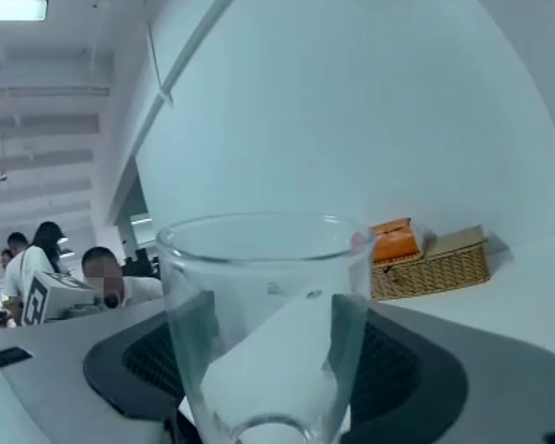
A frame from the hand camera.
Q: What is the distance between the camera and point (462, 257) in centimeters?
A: 39 centimetres
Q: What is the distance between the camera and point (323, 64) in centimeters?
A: 55 centimetres
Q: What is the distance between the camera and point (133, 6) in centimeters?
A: 109 centimetres
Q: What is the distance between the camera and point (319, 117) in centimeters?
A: 62 centimetres
